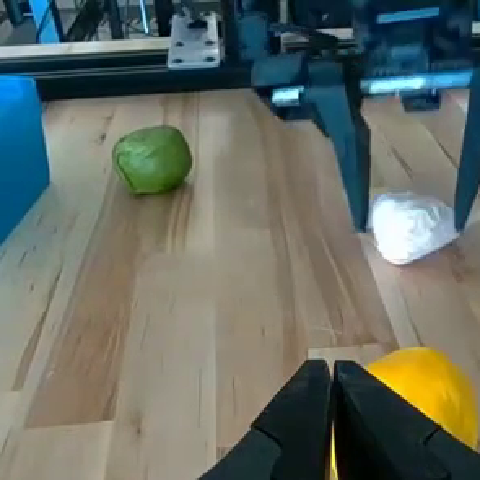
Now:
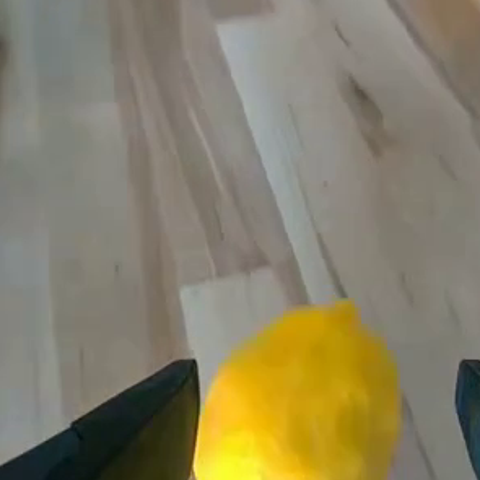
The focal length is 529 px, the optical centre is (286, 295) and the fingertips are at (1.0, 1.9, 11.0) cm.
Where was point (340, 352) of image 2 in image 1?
[439, 369]
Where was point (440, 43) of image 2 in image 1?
out of view
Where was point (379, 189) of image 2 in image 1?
[462, 303]
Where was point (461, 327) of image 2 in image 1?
out of view
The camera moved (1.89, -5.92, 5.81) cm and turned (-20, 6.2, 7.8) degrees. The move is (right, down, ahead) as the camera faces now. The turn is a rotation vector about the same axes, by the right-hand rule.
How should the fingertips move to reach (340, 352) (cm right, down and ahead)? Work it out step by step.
Match in image 1: (439, 369)
Lens distortion: small
With the camera's turn undone = (439, 369) rotated by (20, -6.2, -7.8) degrees = (376, 165)
Parallax in y = 165 - 352 = -187 px
Pixels from centre = 165 - 295 = -130 px
Depth = (focal length * move down - pixels from centre * move ahead) / parallax = (529 * (-5.92) - (-130) * 5.81) / (-187) = (-3131.68 - (-755.3)) / (-187) = -2376.38 / (-187) = 12.7 cm
Right of the camera = (x - centre x) * depth / focal length = (340 - 286) * 12.7 / 529 = 1.3 cm
Down from the camera = (y - centre y) * depth / focal length = (352 - 295) * 12.7 / 529 = 1.4 cm
Offset = (right, down, depth) - fingertips = (1.3, 1.4, 12.7) - (1.0, 1.9, 11.0) = (0.3, -0.5, 1.7) cm
Between the fingers? no
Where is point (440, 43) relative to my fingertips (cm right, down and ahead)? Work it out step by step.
Match in image 1: out of view, so can't triangulate
Depth: about 25.0 cm
Right of the camera = (x - centre x) * depth / focal length = (440 - 286) * 25.0 / 529 = 7.3 cm
Down from the camera = (y - centre y) * depth / focal length = (43 - 295) * 25.0 / 529 = -11.9 cm
Offset = (right, down, depth) - fingertips = (7.3, -11.9, 25.0) - (1.0, 1.9, 11.0) = (6.3, -13.8, 14.0) cm
Between the fingers? no
